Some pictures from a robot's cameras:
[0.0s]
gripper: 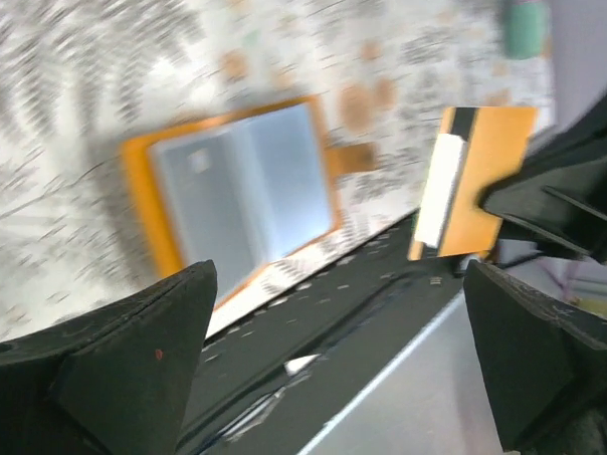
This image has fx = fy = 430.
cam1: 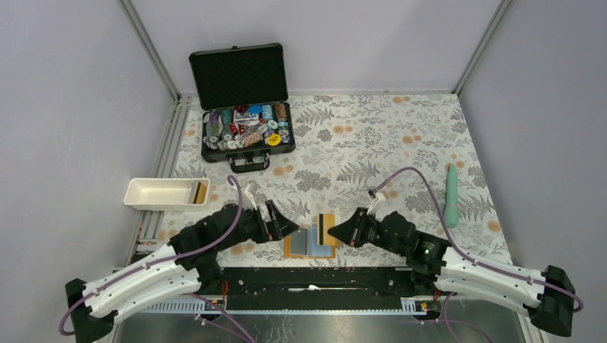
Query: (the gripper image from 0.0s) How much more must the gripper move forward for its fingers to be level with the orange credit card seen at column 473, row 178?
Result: 7.5 cm
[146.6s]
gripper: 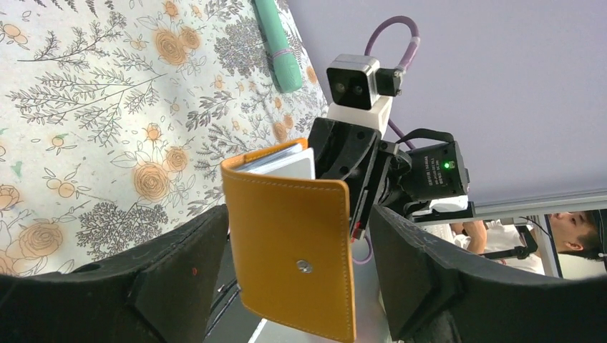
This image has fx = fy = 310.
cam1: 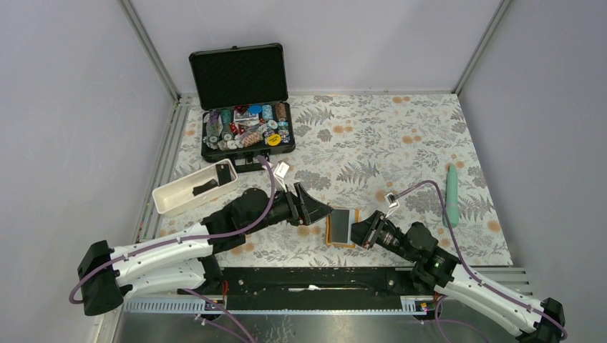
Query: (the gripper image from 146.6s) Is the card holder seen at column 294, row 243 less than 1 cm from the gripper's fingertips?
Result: no
